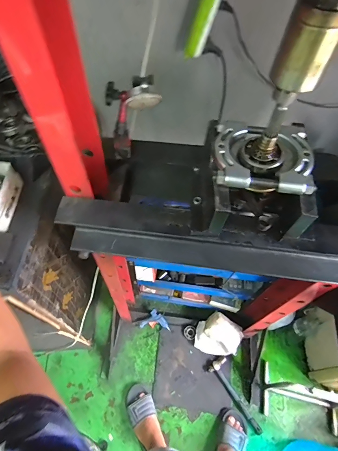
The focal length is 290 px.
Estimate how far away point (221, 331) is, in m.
1.256
